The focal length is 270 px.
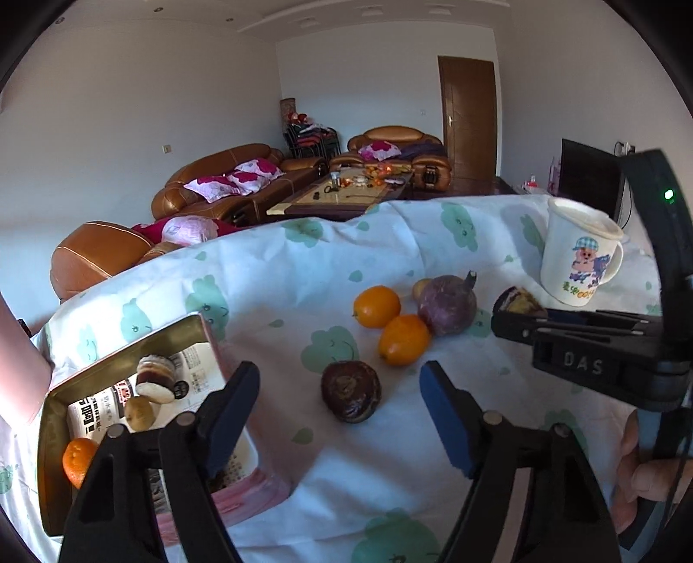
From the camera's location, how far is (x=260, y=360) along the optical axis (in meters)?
0.21

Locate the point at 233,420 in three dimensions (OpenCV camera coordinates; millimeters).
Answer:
(-37, 43, 80)

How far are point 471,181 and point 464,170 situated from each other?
0.21m

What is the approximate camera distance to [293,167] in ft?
10.17

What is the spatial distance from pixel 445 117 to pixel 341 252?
4265mm

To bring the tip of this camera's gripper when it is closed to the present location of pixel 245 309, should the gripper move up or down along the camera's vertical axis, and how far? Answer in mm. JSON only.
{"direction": "up", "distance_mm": 22}

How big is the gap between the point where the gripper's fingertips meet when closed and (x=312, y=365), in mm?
69

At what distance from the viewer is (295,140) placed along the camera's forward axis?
11.413 feet

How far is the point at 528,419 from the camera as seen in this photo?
0.430 ft

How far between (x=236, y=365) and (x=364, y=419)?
0.384 feet

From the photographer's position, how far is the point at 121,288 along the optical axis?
22.6 cm

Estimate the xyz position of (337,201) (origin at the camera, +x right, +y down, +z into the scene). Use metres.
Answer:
(-0.007, -0.587, 1.566)

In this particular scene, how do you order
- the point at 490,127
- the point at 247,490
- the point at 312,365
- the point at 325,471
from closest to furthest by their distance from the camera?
the point at 247,490, the point at 325,471, the point at 312,365, the point at 490,127

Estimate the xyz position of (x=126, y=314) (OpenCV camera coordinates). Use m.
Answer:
(-0.229, 0.020, 0.218)

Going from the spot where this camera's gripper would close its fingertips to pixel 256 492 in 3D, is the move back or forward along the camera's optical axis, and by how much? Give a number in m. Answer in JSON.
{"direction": "back", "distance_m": 0.035}

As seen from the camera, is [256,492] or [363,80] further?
[363,80]

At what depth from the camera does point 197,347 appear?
0.694 ft

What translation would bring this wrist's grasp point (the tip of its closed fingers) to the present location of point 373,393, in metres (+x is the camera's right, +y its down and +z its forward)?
(0.021, 0.022, 0.018)

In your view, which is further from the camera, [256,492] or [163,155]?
[163,155]

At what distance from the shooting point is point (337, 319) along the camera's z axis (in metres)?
0.24

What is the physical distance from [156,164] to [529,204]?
287.9 centimetres

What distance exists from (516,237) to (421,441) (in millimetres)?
272

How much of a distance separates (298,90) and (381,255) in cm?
465.8

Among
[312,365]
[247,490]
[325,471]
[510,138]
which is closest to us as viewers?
[247,490]

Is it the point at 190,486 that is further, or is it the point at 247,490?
the point at 247,490

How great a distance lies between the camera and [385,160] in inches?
113.20

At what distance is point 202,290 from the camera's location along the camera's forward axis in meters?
0.24
